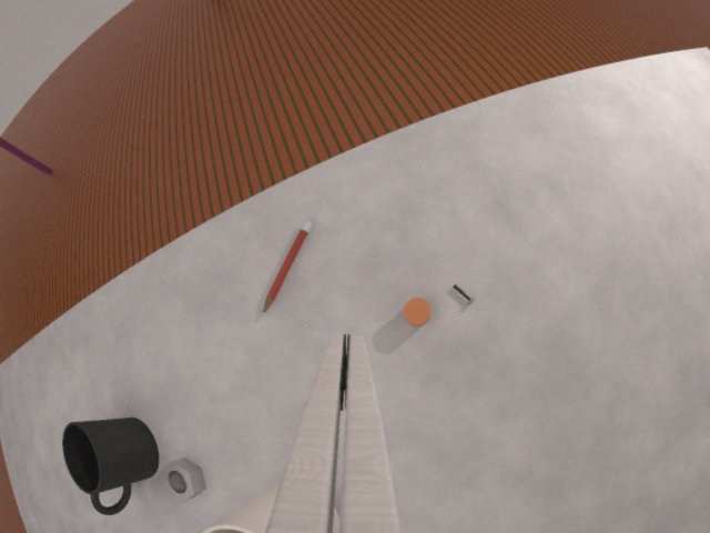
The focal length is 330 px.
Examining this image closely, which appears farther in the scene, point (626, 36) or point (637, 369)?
point (626, 36)

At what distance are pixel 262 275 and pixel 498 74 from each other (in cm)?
124.7

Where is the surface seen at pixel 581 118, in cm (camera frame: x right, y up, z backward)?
(24.2, 15.8, -27.6)

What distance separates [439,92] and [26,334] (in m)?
2.540

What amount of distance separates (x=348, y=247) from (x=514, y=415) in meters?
0.198

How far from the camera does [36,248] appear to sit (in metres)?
1.457

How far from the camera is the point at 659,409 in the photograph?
190 mm

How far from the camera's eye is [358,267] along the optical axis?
0.284 metres

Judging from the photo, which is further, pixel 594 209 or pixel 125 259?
pixel 125 259

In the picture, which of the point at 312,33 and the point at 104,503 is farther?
the point at 312,33

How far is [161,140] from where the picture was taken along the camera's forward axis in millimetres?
1351

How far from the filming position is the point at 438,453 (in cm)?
22.9

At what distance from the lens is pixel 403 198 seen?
29.2 centimetres

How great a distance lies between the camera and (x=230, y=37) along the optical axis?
1.492 m

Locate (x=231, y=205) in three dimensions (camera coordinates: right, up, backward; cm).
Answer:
(-44.6, 21.8, -113.7)

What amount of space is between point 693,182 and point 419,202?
330mm

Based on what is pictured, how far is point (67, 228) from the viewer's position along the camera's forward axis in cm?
139.2
